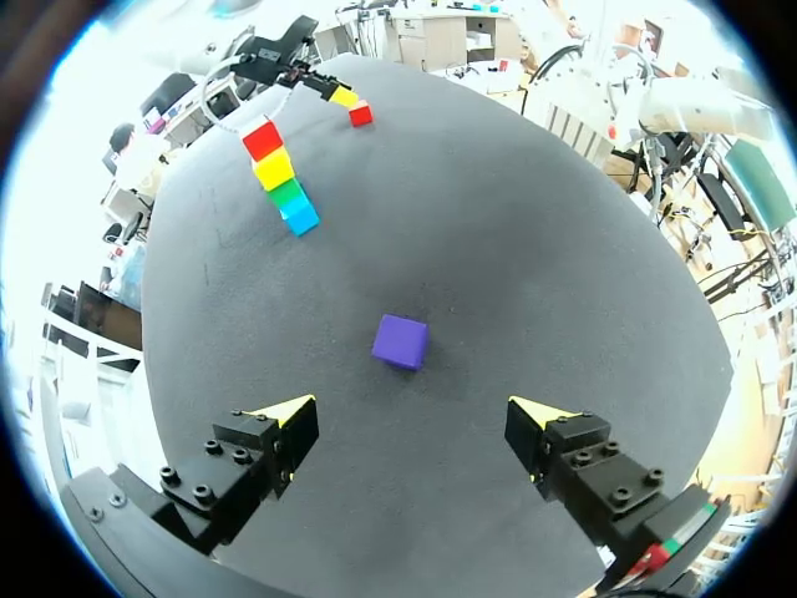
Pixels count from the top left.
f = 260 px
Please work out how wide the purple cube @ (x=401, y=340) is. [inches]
1.3
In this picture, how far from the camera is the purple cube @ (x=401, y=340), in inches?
6.8
